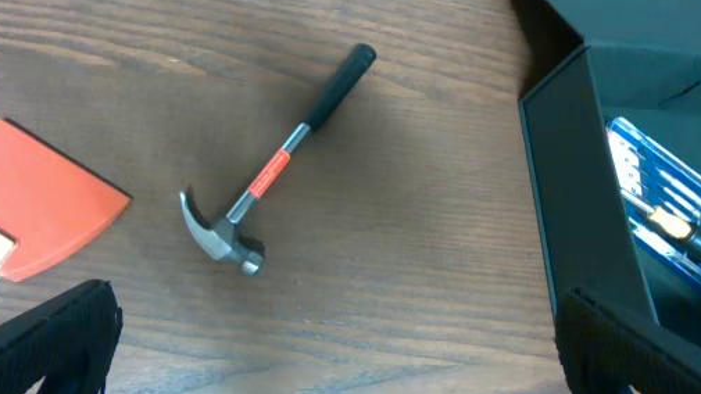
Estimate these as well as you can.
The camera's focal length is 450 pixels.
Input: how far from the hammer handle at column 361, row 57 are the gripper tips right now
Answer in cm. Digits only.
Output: 25.9
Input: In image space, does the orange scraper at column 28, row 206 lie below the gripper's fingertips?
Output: no
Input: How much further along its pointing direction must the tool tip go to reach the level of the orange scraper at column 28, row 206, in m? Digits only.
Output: 0.146
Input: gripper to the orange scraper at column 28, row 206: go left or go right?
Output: left
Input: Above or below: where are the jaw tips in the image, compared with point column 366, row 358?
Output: above
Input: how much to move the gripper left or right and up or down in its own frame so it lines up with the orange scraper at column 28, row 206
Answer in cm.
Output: 17.9 to the left, then 7.1 down
